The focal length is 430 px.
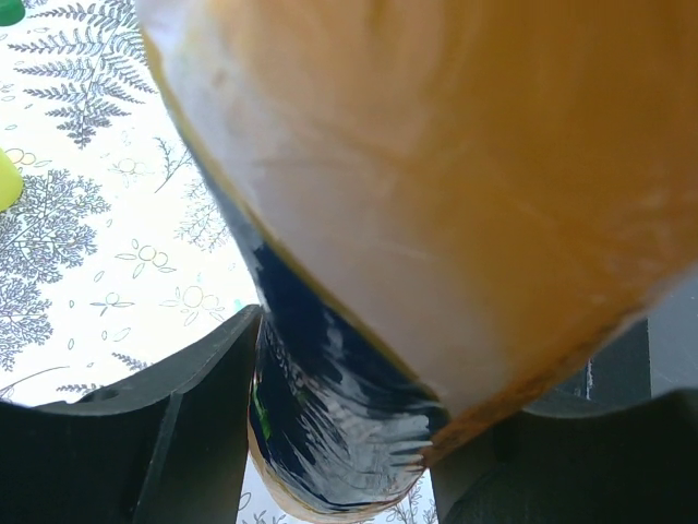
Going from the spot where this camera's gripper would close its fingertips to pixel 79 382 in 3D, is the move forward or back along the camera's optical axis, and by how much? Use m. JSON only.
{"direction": "forward", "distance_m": 0.060}

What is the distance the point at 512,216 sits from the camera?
0.051 metres

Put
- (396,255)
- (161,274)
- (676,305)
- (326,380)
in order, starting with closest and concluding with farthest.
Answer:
(396,255), (326,380), (161,274), (676,305)

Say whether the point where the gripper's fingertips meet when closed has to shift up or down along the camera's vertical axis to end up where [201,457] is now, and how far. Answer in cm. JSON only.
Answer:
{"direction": "down", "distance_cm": 2.1}

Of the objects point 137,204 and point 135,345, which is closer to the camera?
point 135,345

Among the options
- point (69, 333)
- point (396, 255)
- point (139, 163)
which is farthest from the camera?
point (139, 163)

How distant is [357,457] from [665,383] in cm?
33.7

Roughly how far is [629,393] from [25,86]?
1.495 ft

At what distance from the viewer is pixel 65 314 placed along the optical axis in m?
0.220

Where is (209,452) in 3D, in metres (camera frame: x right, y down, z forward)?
(-0.028, 0.041, 0.093)

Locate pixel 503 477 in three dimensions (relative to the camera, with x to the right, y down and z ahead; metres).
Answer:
(0.025, 0.033, 0.066)

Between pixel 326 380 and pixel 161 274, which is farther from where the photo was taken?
pixel 161 274

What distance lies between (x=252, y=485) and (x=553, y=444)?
0.654 feet

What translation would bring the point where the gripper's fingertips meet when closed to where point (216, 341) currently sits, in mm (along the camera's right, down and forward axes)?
(-30, 1, -40)

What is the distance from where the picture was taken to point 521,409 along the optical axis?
6.5 cm

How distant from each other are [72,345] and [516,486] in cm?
22.3

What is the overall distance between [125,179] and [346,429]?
0.234 meters

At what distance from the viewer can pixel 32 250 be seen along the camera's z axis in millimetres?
227

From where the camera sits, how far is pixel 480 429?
7.7cm

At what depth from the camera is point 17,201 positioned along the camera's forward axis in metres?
0.235

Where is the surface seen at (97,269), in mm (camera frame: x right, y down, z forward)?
(-133, 2, 233)

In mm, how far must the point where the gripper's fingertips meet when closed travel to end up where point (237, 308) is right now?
114

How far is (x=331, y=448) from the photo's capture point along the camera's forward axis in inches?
3.59

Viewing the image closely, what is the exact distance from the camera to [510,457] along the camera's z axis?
63mm

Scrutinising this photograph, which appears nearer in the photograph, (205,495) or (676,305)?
(205,495)

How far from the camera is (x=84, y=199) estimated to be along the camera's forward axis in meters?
0.246
